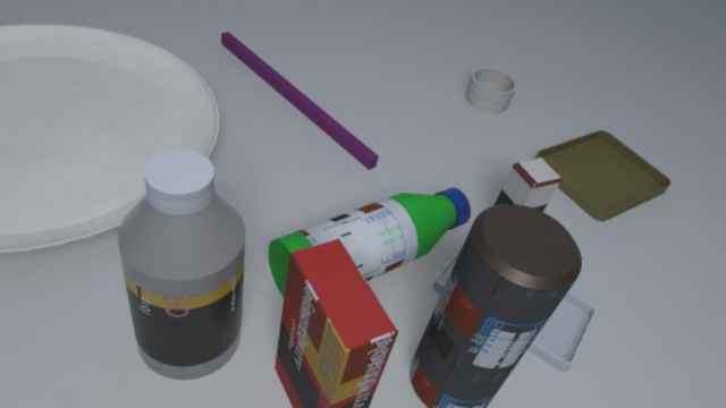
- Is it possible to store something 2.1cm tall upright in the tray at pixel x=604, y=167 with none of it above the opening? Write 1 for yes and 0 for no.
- 0
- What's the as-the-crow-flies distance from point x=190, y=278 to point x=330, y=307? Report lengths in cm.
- Around 6.9cm.
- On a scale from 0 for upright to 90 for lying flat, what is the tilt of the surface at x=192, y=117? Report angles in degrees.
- Around 69 deg.
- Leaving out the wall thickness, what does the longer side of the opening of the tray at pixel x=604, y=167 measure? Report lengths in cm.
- Around 10.4cm.
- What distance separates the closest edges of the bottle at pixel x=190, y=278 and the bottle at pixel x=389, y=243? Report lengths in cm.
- Around 3.3cm.
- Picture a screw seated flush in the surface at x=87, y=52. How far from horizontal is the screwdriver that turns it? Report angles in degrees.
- Around 70 deg.
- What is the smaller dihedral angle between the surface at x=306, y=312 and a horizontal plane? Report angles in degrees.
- Around 90 deg.
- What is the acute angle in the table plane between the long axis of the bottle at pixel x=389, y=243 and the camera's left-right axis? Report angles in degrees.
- Around 35 deg.
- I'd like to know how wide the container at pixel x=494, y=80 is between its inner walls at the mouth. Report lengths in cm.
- Around 4.2cm.
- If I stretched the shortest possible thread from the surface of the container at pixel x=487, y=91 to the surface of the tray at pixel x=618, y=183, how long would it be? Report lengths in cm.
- Around 6.9cm.
